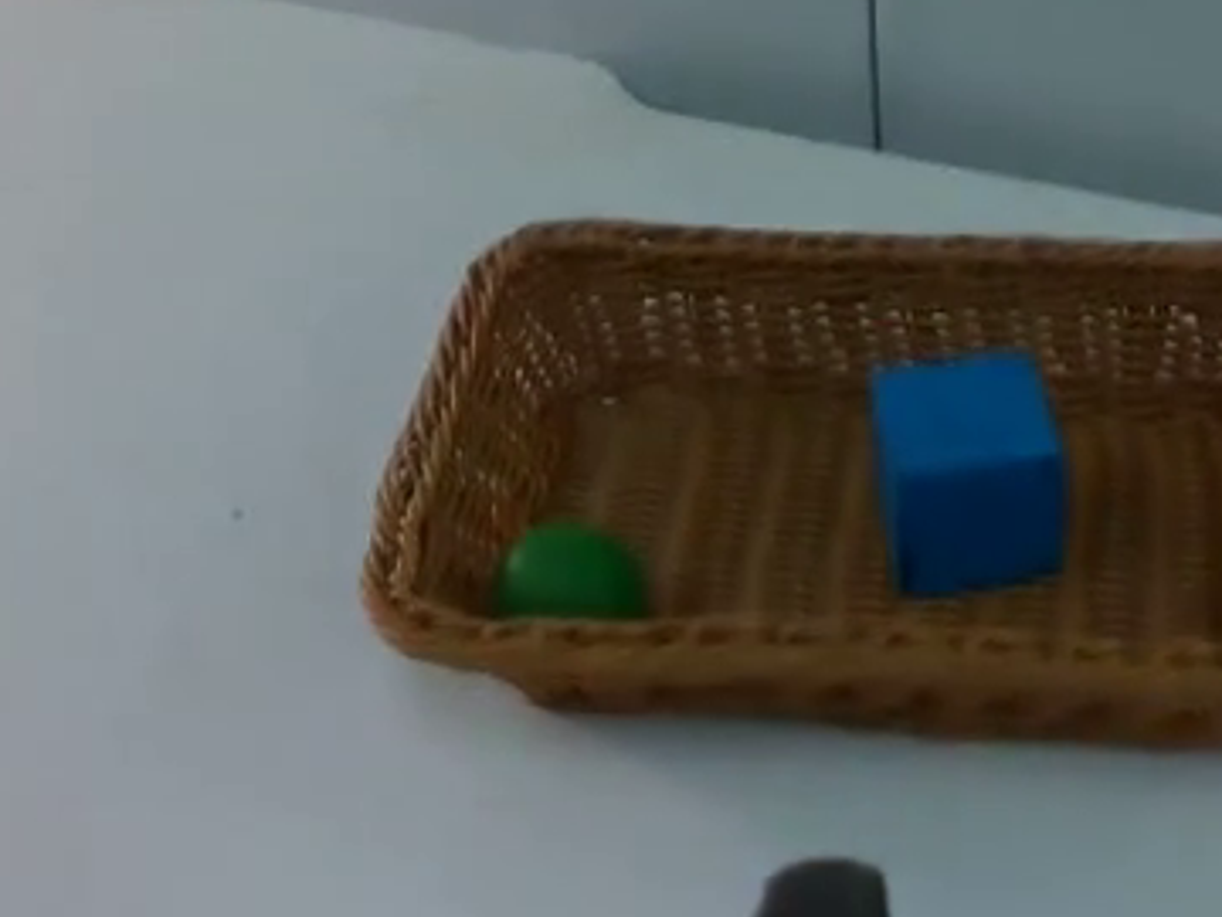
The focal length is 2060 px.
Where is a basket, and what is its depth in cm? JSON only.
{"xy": [653, 385], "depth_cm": 70.8}
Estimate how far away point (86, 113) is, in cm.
88.8
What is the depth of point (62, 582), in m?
0.664
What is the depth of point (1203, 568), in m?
0.632
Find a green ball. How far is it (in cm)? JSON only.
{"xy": [561, 572], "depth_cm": 58.1}
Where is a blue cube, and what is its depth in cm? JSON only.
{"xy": [969, 456], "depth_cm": 58.7}
